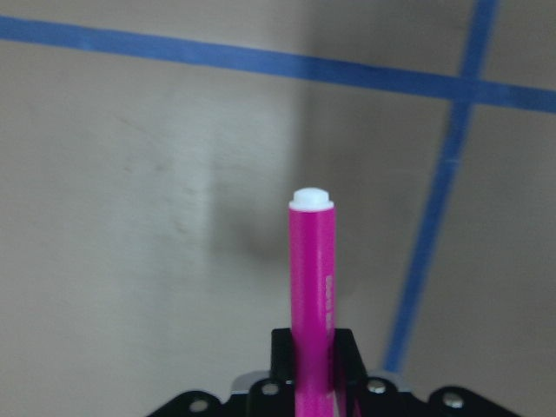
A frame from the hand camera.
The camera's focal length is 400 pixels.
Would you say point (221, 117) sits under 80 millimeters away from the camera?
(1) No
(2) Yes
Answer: 1
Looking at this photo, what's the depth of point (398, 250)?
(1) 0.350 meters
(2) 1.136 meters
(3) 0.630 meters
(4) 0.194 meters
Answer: 4
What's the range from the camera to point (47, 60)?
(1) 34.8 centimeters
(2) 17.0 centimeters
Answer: 2
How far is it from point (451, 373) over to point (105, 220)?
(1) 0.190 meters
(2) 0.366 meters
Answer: 1
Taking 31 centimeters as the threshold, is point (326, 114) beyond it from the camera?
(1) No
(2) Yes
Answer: 1
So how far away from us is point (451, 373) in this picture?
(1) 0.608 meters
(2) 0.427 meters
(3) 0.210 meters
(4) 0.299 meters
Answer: 3
